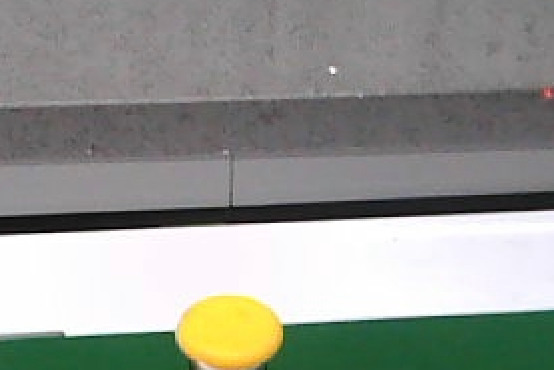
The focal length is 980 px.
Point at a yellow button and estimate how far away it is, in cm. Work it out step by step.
Position in the image: (229, 332)
Endpoints: (175, 333), (282, 333)
Size in pixels = 282 - 175 = 107 px
Real size: about 3.8 cm
Distance = focal length * real size / size in pixels = 980 * 3.8 / 107 = 34.8 cm
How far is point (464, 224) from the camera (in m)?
0.644
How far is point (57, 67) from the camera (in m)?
0.619
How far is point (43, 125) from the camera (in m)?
0.592
